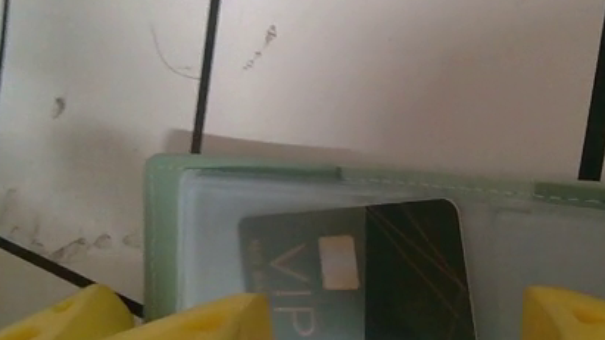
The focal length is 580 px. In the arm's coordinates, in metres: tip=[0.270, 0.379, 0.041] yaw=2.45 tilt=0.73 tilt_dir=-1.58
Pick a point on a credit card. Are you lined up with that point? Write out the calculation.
Credit card: pixel (374, 286)
Spot straight below the gripper: (452, 291)
Error right in the picture ≈ -0.017 m
Error up in the picture ≈ 0.000 m
Picture right, in the arm's axes = (cos(yaw), sin(yaw)) = (cos(2.45), sin(2.45)) = (-0.770, 0.638)
Picture up, in the arm's axes = (-sin(yaw), cos(yaw)) = (-0.638, -0.770)
Move = error right × picture right + error up × picture up = -0.017 × (-0.770, 0.638) + 0.000 × (-0.638, -0.770) = (0.013, -0.011) m
New position = tip + move = (0.270, 0.379) + (0.013, -0.011) = (0.283, 0.368) m
Length of the move = √(0.013² + (-0.011)²) = 0.017 m
Lined up (within 0.02 m)? 0.017 < 0.02, so yes
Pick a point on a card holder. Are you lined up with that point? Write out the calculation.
Card holder: pixel (499, 192)
Spot straight below the gripper: (452, 291)
Error right in the picture ≈ 0.008 m
Error up in the picture ≈ 0.020 m
Picture right, in the arm's axes = (cos(yaw), sin(yaw)) = (cos(2.45), sin(2.45)) = (-0.770, 0.638)
Picture up, in the arm's axes = (-sin(yaw), cos(yaw)) = (-0.638, -0.770)
Move = error right × picture right + error up × picture up = 0.008 × (-0.770, 0.638) + 0.020 × (-0.638, -0.770) = (-0.019, -0.010) m
New position = tip + move = (0.270, 0.379) + (-0.019, -0.010) = (0.251, 0.369) m
Length of the move = √((-0.019)² + (-0.010)²) = 0.021 m
Lined up (within 0.02 m)? 0.021 ≥ 0.02, so no
